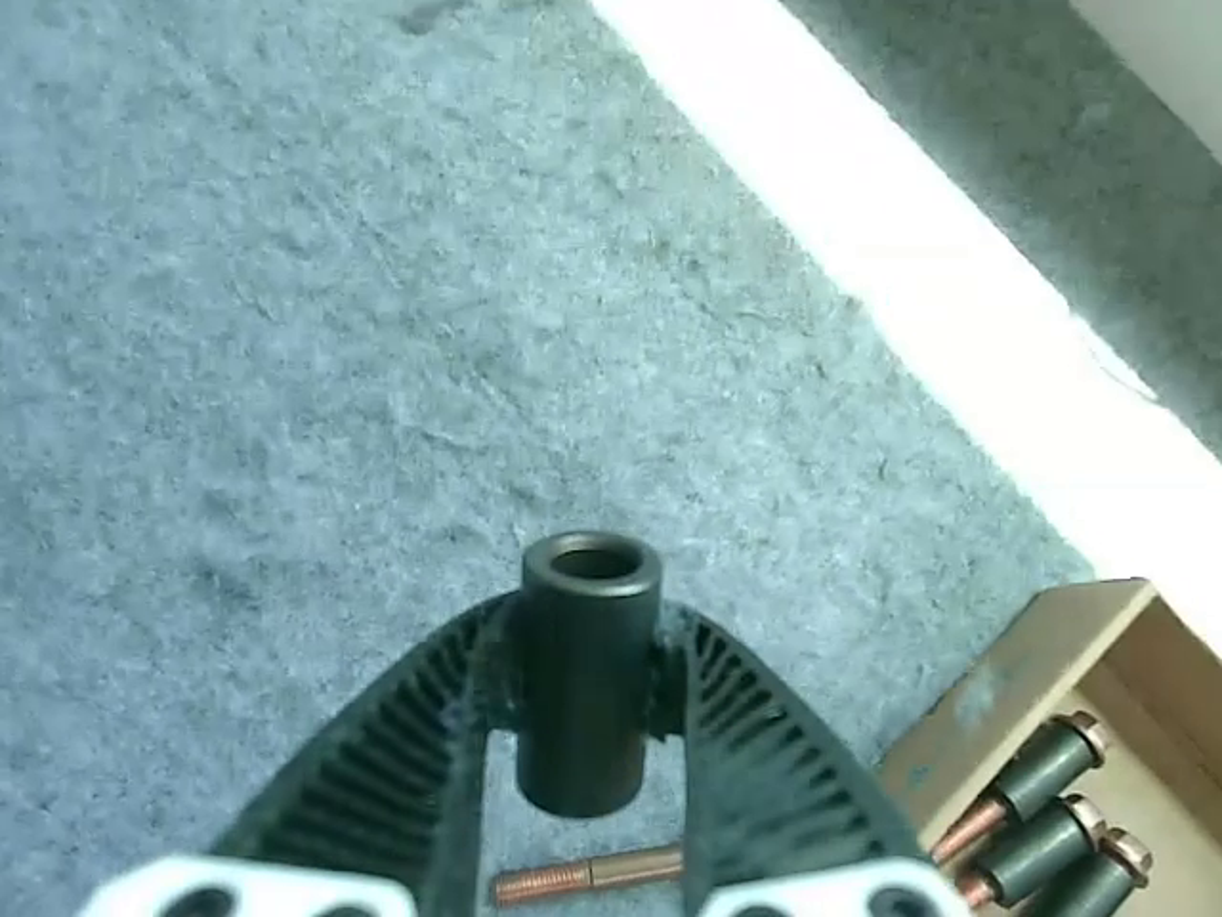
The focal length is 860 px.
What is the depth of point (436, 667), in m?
0.107
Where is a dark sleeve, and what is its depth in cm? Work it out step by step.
Pixel: (590, 705)
Edges: (575, 818), (588, 532)
Size in the image = sqrt((588 - 575)^2 + (818 - 532)^2) = 286 px
True size ≈ 3.9 cm
Depth = focal length * true size / size in the image = 860 * 3.9 / 286 = 11.7 cm
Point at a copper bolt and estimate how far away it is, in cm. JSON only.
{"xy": [583, 879], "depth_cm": 26.1}
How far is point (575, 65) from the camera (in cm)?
32.5
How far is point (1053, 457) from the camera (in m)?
0.330
